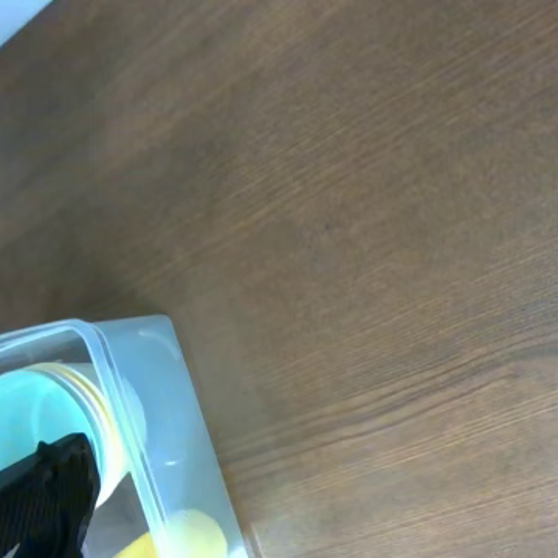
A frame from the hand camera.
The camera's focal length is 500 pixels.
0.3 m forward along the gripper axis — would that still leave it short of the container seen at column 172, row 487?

nope

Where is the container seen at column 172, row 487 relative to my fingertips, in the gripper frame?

0.112 m left / 0.196 m down / 0.173 m forward

